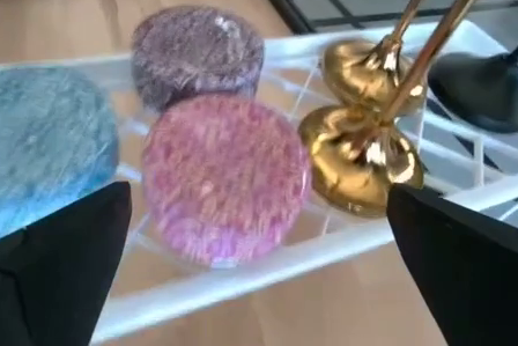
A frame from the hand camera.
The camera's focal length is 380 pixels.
How far must the end effector travel sideways and vertically to aim directly at the purple candle at x=198, y=50, in millimetres? -> 24 mm left; 33 mm up
does the gripper need to shift left to line up with the blue candle at x=20, y=149
(yes/no) -> yes
what's the side-to-side gap from the fingers to the pink candle at x=224, y=174
Answer in millimetres. -> 12 mm left
In the wrist camera image, what side-to-side and up-down translation aligns the tool tip with the black candle stick holder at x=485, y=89, in millimetres? -> 142 mm right; 4 mm up
How far does the black candle stick holder lie from the point of view of this shot, in millimetres? -> 222 mm
